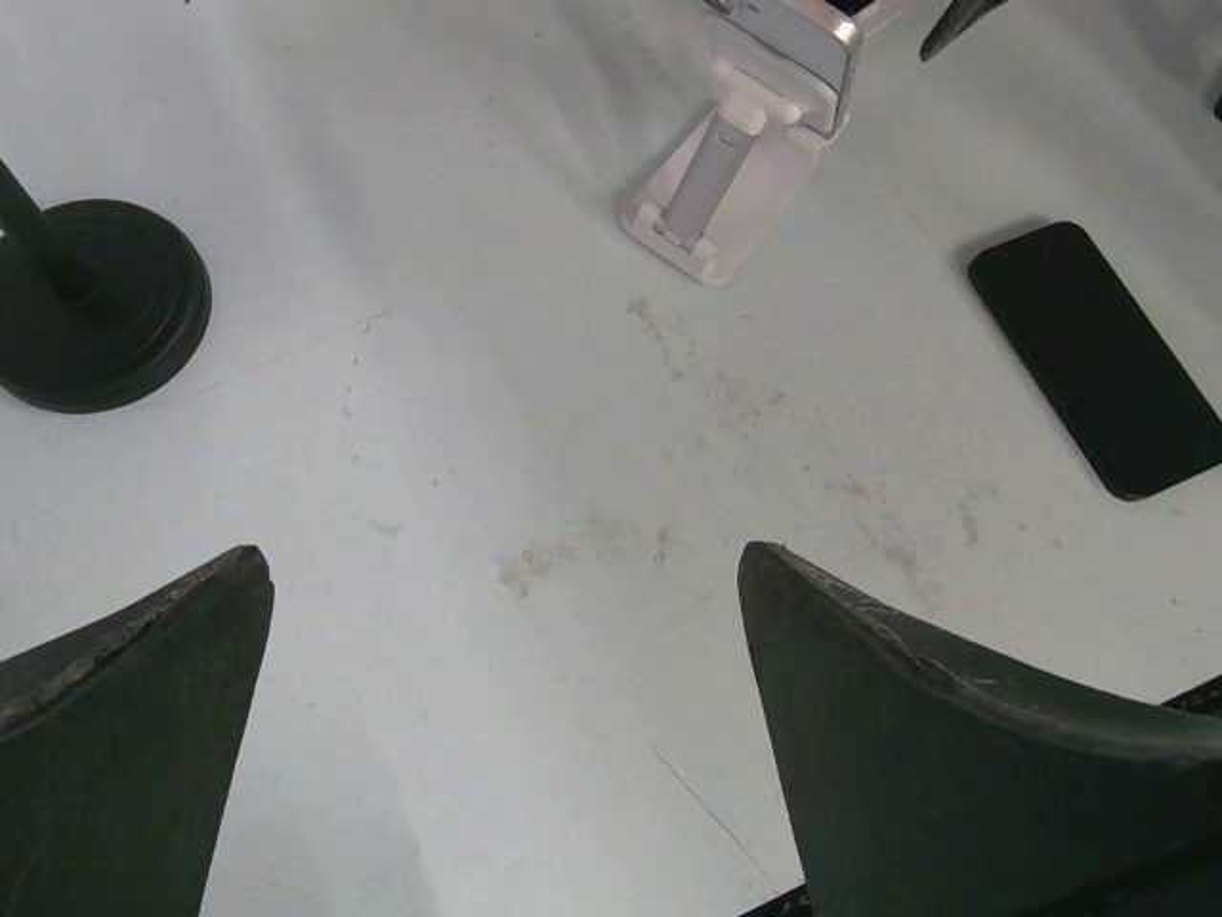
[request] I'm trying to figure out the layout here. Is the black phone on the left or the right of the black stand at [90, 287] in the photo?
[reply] right
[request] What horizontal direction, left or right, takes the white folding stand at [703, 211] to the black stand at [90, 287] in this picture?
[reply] left
